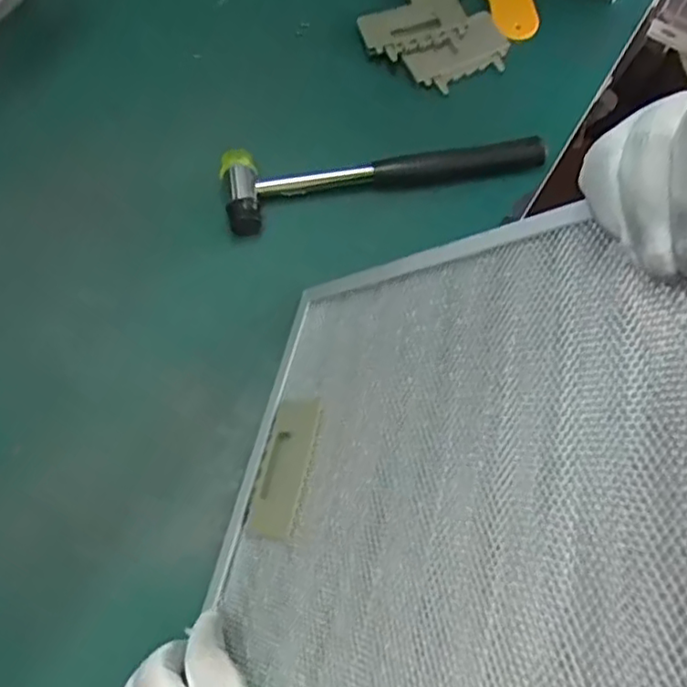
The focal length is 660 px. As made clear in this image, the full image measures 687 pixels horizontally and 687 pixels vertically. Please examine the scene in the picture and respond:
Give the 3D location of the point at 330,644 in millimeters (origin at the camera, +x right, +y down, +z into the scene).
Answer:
(-6, 148, 325)

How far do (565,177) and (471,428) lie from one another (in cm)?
90.1

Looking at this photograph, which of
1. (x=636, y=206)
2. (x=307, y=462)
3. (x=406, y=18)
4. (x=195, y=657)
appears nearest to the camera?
(x=636, y=206)

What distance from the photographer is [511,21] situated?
0.550 metres

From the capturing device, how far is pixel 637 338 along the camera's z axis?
25.9 centimetres

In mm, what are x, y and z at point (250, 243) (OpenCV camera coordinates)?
(-69, -75, 495)

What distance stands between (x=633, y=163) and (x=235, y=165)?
1.019 ft

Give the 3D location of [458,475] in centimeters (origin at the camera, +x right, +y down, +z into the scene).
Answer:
(5.3, 6.1, 30.8)

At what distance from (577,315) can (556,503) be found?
0.079 metres

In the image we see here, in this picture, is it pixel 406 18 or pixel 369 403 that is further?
pixel 406 18

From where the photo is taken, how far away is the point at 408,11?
0.542 m

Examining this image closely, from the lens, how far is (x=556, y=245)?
30.3 centimetres

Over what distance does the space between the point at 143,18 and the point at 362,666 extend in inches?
21.34

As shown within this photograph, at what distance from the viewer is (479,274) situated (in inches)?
13.34

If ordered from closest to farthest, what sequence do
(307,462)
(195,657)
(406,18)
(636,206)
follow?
(636,206)
(195,657)
(307,462)
(406,18)

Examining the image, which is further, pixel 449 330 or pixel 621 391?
pixel 449 330

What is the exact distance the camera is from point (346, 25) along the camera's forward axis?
0.543m

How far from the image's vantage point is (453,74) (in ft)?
1.752

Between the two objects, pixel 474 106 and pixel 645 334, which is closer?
pixel 645 334

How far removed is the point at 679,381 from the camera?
252 millimetres

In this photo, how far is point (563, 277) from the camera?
0.295 metres

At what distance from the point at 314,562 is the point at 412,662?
8.8 cm

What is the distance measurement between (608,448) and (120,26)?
1.757 ft
